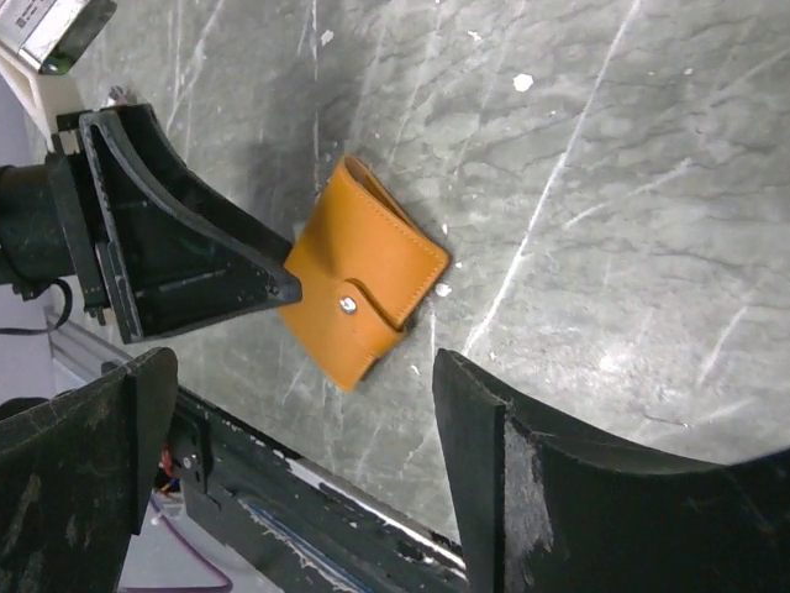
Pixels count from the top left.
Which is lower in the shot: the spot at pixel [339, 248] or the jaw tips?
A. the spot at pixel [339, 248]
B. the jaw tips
B
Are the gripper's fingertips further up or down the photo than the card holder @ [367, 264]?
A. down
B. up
A
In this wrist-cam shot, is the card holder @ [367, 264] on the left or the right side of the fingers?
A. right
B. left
A
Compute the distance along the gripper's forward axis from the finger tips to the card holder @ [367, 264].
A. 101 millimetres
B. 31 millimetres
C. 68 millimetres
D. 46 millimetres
A
